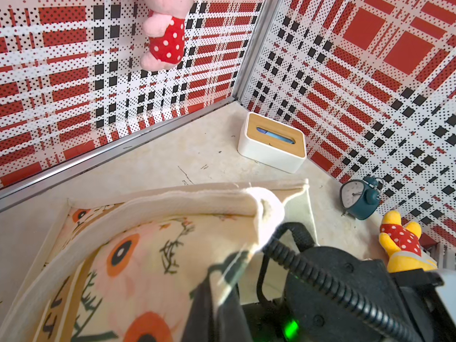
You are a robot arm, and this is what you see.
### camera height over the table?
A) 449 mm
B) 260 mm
A

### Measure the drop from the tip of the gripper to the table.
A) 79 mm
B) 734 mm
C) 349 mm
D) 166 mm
C

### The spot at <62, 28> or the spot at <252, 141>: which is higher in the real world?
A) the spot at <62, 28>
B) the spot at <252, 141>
A

